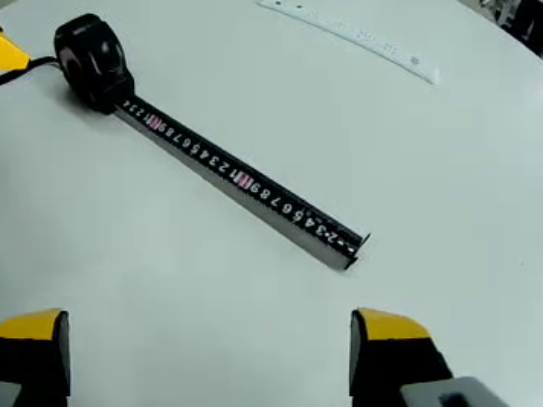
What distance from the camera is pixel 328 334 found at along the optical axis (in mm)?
208

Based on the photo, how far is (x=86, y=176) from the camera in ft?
0.77

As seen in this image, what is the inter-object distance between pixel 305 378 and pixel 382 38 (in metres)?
0.46

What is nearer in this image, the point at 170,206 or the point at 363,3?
the point at 170,206

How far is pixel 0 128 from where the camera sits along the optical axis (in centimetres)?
24.1

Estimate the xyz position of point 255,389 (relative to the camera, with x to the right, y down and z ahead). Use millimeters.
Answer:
(-5, 119, 182)

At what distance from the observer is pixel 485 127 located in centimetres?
36.6

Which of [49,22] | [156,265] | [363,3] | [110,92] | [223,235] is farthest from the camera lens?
[363,3]

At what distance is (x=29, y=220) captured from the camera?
0.20 m

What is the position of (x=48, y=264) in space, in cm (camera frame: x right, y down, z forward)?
(-15.9, 5.0, 19.2)

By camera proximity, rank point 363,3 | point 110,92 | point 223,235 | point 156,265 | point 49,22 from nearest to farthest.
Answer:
point 156,265, point 223,235, point 110,92, point 49,22, point 363,3

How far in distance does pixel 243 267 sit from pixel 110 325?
0.10 metres

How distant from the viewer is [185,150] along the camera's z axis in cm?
25.7

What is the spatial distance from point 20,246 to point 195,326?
0.489ft

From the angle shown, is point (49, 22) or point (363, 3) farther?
point (363, 3)

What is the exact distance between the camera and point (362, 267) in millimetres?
238

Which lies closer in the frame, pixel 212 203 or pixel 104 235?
pixel 104 235

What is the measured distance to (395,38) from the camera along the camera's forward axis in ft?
1.45

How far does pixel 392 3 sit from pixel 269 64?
40.5cm

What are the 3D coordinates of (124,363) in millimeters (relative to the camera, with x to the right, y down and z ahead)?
(-88, 106, 173)

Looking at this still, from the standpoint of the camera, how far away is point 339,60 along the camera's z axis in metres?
0.38

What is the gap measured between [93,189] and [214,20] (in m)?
0.30

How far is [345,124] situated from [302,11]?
0.814 feet
